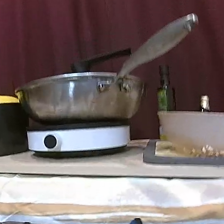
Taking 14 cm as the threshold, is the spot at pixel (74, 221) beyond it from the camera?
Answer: Yes
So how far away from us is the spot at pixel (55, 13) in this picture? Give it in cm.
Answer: 89.0
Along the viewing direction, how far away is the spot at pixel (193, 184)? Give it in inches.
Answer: 13.3
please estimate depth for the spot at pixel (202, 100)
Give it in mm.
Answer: 699
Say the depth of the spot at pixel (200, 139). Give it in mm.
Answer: 375
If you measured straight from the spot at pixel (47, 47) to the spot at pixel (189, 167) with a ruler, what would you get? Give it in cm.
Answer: 76.0
